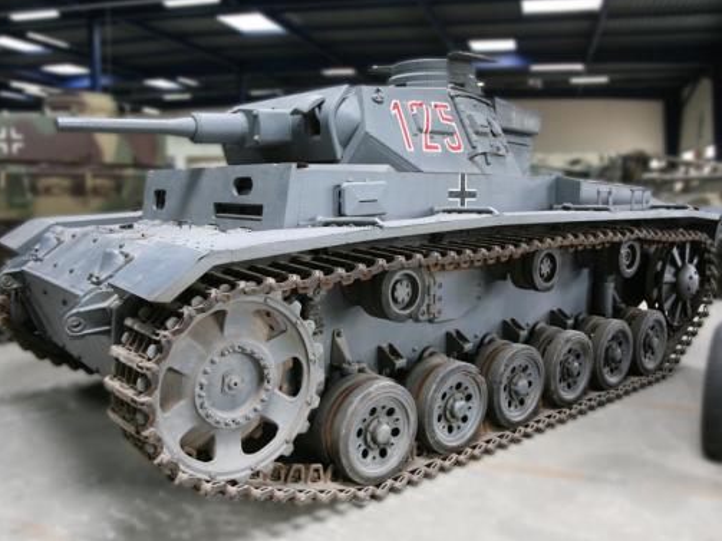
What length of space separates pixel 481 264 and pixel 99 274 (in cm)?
272

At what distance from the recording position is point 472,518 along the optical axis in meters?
4.16

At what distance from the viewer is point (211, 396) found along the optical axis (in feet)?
12.5

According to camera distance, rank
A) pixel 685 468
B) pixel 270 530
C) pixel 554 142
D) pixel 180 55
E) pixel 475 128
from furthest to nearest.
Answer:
pixel 554 142
pixel 180 55
pixel 475 128
pixel 685 468
pixel 270 530

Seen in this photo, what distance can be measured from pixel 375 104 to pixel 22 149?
6.01 m

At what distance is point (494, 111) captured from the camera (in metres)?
6.64

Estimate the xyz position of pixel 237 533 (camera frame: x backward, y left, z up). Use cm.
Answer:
(-401, 71, -151)

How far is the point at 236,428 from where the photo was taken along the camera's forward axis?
155 inches

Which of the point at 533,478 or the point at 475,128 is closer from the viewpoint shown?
the point at 533,478

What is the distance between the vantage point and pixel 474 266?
5.35 meters

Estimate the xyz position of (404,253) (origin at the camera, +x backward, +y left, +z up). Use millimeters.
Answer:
(-4478, -276, 110)

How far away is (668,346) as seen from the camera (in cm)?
734

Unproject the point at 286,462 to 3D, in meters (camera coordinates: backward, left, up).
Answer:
(-4.73, 0.51, -1.31)

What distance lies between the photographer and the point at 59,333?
5.45 meters

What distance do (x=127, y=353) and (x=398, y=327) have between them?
224 cm

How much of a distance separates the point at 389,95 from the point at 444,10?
11.7 metres

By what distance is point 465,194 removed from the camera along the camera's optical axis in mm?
5530

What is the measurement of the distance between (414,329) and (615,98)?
83.7 feet

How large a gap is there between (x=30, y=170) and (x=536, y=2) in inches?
437

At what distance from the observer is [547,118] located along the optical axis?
28.3 m

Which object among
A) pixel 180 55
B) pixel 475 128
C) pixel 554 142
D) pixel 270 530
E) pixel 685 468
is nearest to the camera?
pixel 270 530

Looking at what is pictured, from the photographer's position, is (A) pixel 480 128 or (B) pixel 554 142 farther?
(B) pixel 554 142

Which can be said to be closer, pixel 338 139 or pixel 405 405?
pixel 405 405
